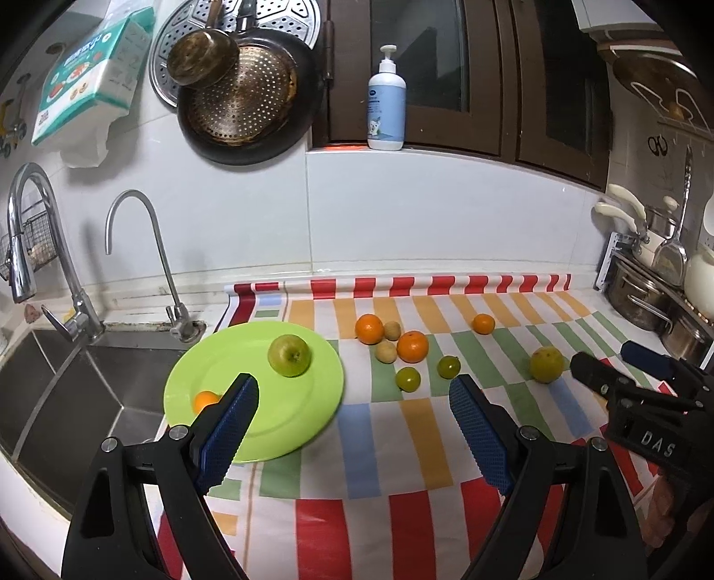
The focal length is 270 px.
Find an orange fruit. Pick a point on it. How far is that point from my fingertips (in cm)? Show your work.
Where the fingertips would meet: at (353, 374), depth ~ 13.1 cm
Orange fruit: at (413, 345), depth ~ 33.3 cm
Ahead = object depth - fingertip depth = 33.3 - 13.1 = 20.2 cm
Right of the fingertips ~ 7.4 cm
Down from the fingertips ~ 1.8 cm
Distance = sqrt(ahead**2 + right**2 + down**2) = sqrt(20.2**2 + 7.4**2 + 1.8**2) = 21.6 cm
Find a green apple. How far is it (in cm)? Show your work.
Position in the image: (288, 353)
Opposite edges: (274, 340), (305, 371)
Span in pixels = sqrt((305 - 274)**2 + (371 - 340)**2) = 44 px
True span ~ 5.1 cm
Depth = focal length * true span / span in pixels = 270 * 5.1 / 44 = 31.3 cm
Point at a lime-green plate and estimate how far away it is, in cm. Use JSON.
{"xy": [296, 408], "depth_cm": 27.7}
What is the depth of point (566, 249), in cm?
48.5
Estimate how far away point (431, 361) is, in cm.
34.7
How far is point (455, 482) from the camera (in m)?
0.202
